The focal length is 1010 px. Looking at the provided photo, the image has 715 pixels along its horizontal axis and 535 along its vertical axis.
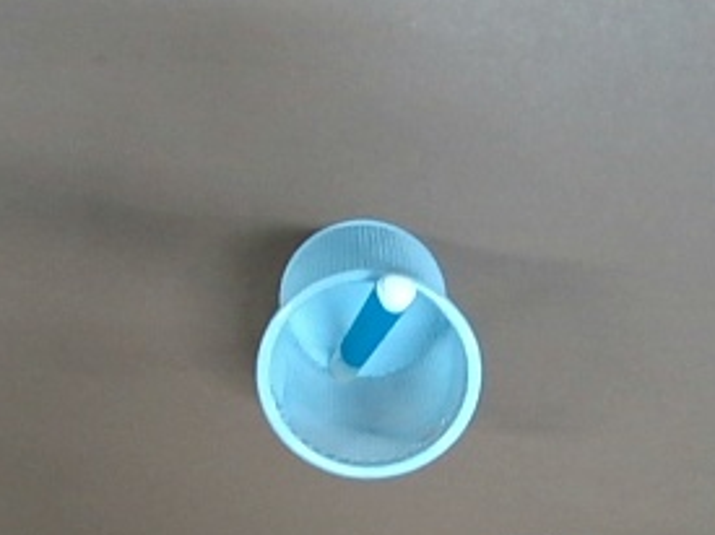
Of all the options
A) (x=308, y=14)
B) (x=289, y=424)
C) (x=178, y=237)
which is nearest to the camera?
(x=289, y=424)

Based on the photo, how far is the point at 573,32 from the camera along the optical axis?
467 millimetres

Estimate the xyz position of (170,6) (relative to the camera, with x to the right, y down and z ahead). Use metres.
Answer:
(-0.089, -0.124, 0.465)

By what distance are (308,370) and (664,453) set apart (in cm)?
18.6

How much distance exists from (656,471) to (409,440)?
0.160m

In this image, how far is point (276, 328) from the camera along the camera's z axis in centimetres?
40.4

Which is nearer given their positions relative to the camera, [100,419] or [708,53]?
[708,53]

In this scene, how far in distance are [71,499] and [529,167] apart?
295 millimetres

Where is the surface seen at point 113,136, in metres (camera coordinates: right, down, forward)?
(-0.120, -0.064, 0.482)

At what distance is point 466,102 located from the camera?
1.562 ft

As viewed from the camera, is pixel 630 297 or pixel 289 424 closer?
pixel 289 424

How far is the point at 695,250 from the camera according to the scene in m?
0.494

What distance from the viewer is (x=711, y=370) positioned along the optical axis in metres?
0.510

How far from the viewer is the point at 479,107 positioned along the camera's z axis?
1.563 feet

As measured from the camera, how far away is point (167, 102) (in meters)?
0.478

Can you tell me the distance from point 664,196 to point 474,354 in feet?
0.459

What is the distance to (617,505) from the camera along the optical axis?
530 millimetres

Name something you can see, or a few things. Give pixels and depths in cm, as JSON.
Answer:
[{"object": "blue marker", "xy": [373, 320], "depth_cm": 41.5}]
